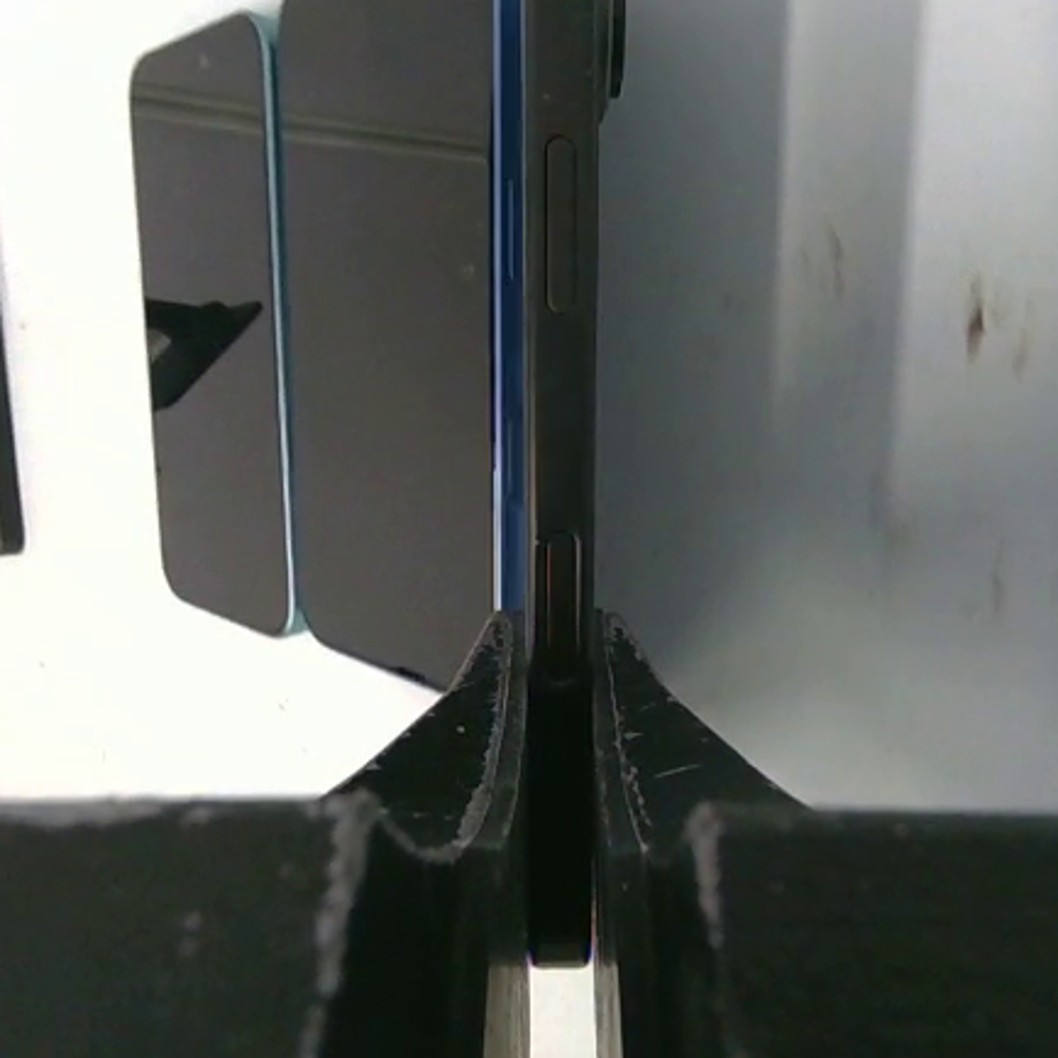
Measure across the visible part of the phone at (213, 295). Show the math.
Actual span ≈ 14.3 cm
Edge pixels: (199, 30), (231, 620)
Span in pixels = √((231 − 199)² + (620 − 30)²) = 591 px
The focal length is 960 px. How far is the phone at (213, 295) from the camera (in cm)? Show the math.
Distance = focal length × actual span ÷ span in pixels = 960 × 14.3 ÷ 591 = 23.2 cm
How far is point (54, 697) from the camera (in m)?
0.363
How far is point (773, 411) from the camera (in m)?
0.142
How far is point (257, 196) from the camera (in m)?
0.213
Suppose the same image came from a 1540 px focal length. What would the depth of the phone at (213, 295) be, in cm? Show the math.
Distance = focal length × actual span ÷ span in pixels = 1540 × 14.3 ÷ 591 = 37.3 cm
